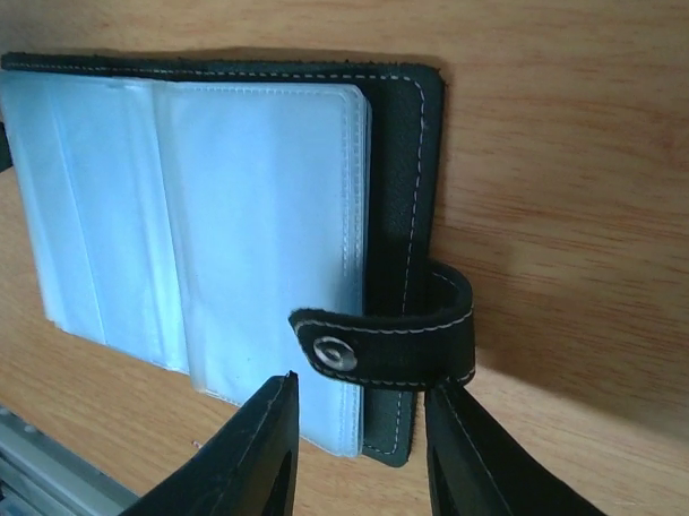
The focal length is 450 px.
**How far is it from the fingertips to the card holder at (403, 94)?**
6 centimetres

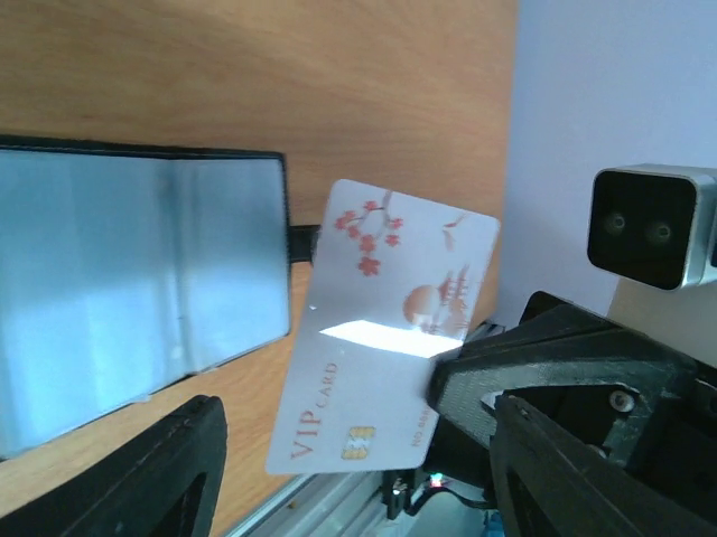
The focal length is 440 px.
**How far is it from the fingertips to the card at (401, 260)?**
5 centimetres

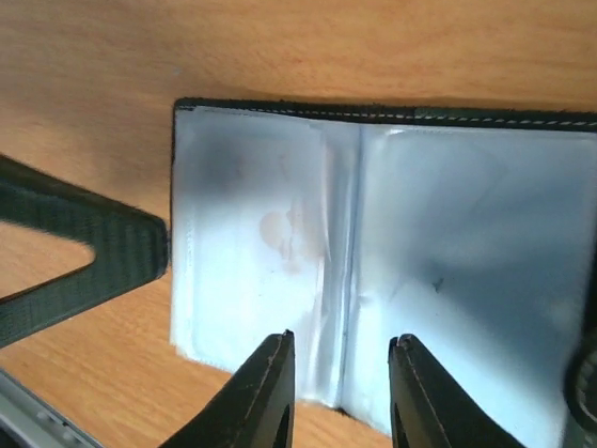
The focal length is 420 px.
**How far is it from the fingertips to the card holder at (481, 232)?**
5 centimetres

